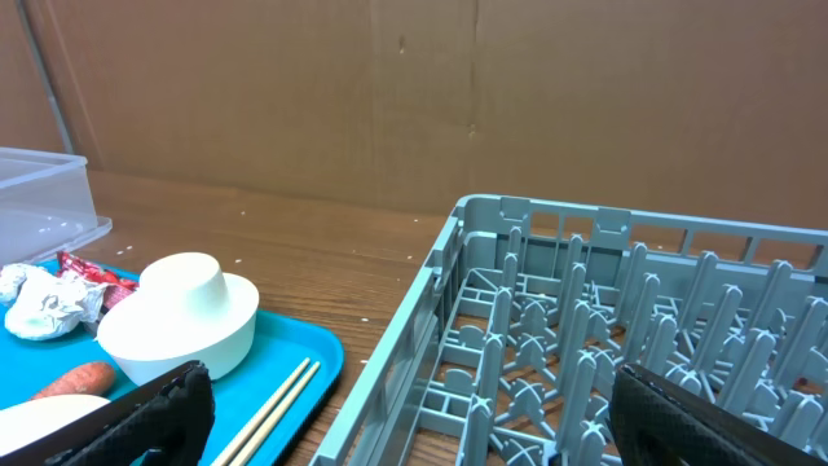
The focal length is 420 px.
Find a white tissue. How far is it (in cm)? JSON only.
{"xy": [58, 302], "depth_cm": 37.0}
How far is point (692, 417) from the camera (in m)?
0.069
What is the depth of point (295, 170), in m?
0.700
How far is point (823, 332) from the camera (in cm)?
32.6
